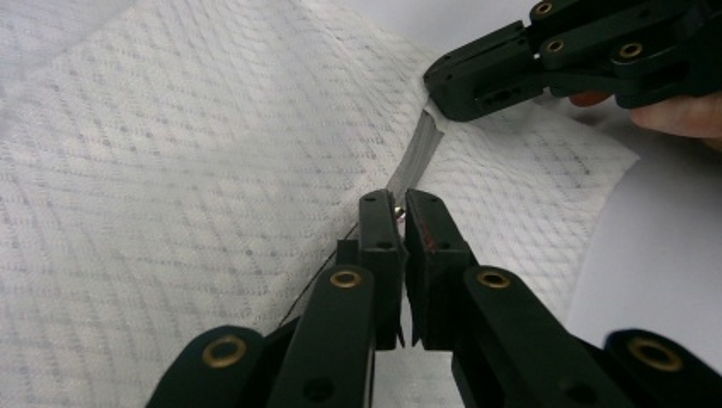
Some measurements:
Give me the direct distance from the spot at pixel (246,289) to the spot at pixel (176,19).
A. 7.8 inches
B. 2.7 inches
C. 4.6 inches
C

I need the actual distance from the spot at pixel (538,164) to the spot at pixel (547,56), not the on-screen one.
A. 2.0 inches
B. 4.3 inches
C. 1.4 inches
D. 3.0 inches
A

Looking at this photo, what's the depth of the spot at pixel (246,289)?
A. 2.6 inches
B. 4.7 inches
B

